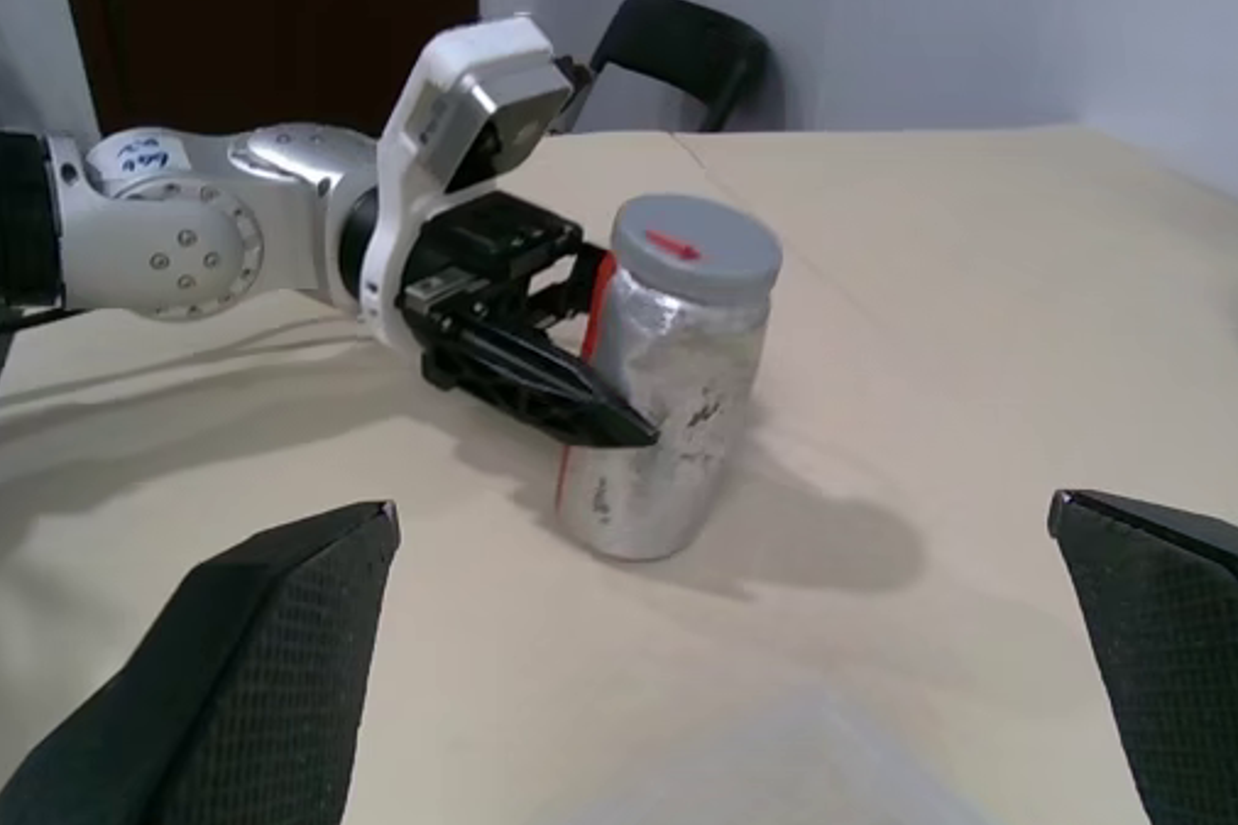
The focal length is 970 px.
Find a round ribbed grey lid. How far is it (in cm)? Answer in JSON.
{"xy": [696, 248], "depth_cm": 28.8}
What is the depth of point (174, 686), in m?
0.063
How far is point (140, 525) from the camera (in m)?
0.328
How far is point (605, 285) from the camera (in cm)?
29.8
